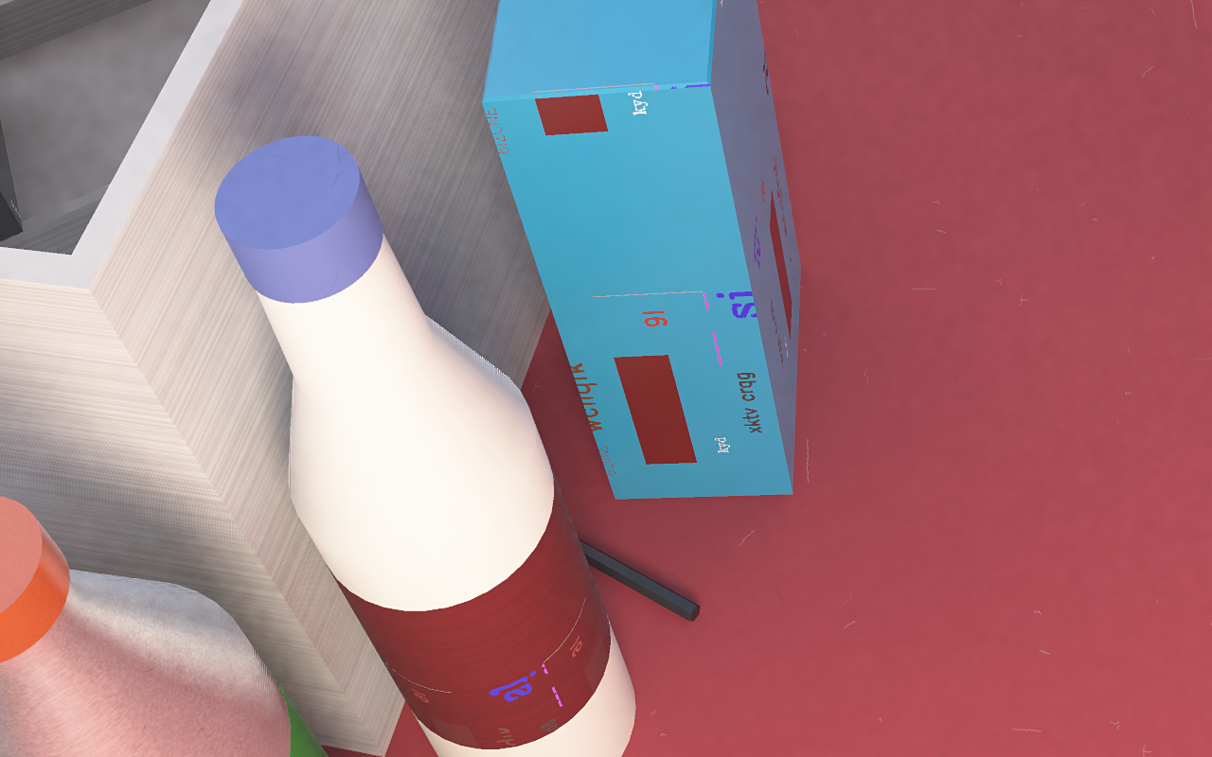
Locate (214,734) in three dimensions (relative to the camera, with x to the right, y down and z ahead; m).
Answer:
(-0.080, 0.073, 0.401)

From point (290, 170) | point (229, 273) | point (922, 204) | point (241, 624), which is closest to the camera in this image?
point (290, 170)

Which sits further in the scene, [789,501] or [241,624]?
[789,501]

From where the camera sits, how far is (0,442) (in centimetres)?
47.0

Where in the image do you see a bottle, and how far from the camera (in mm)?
[423, 478], 433 mm

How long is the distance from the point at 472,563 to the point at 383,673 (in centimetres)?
12.4

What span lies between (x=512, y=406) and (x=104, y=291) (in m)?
0.099

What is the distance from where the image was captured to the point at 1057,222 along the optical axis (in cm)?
64.3

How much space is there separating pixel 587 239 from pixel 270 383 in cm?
9.1

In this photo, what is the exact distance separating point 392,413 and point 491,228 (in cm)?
18.8

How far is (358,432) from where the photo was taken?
1.395ft

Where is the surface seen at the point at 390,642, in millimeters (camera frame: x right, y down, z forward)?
(-53, 65, 483)

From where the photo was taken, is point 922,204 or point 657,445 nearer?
point 657,445

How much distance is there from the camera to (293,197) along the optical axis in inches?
15.26

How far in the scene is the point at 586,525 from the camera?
0.607 metres

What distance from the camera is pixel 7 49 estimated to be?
2.165ft

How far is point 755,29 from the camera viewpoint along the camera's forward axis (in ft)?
1.808

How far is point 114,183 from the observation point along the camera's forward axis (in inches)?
16.37
